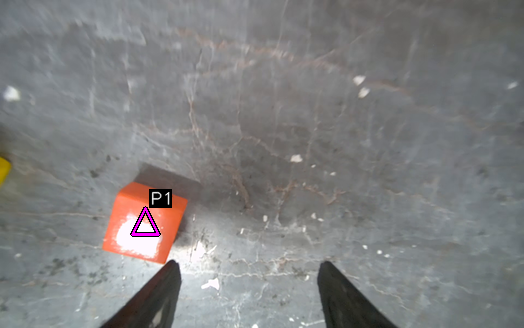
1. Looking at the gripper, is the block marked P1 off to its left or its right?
Left
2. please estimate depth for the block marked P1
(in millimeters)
85 millimetres
